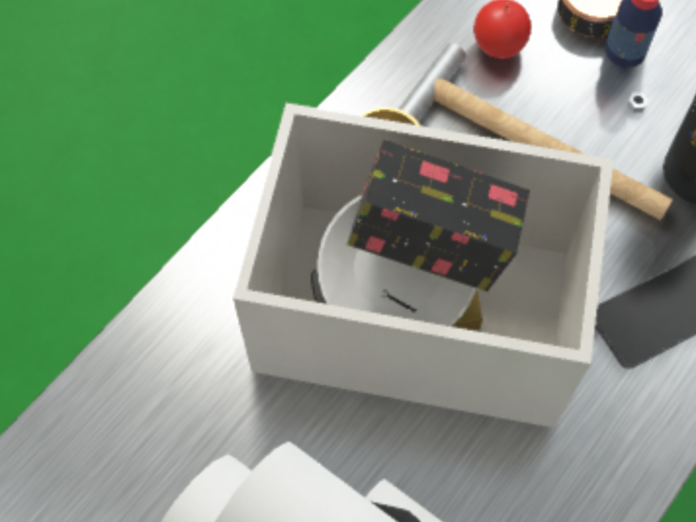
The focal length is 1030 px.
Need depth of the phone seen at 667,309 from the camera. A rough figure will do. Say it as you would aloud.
one thousand twenty-nine millimetres
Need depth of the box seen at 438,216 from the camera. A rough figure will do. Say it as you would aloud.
eight hundred fifty-nine millimetres
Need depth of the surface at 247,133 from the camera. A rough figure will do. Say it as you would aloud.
two thousand two hundred twenty-nine millimetres
